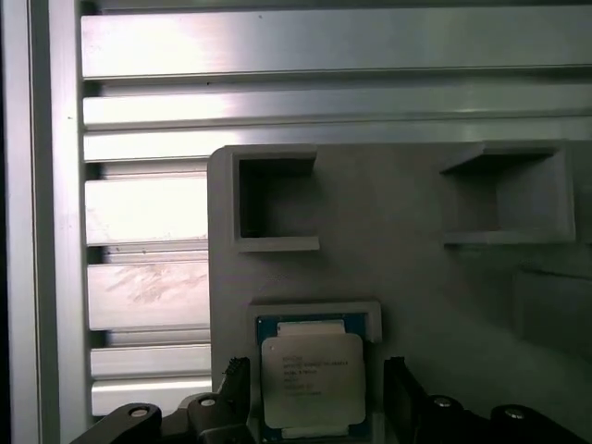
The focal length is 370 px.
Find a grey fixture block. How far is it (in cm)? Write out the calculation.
Pixel: (511, 191)
Edges: (448, 195), (572, 190)
Apparent size = √((572 − 448)² + (195 − 190)²) = 124 px
True size ≈ 4.9 cm
Distance from the camera = focal length × true size ÷ apparent size = 370 × 4.9 ÷ 124 = 14.6 cm
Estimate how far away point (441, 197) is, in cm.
17.1
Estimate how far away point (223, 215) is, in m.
0.169
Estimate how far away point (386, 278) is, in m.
0.169
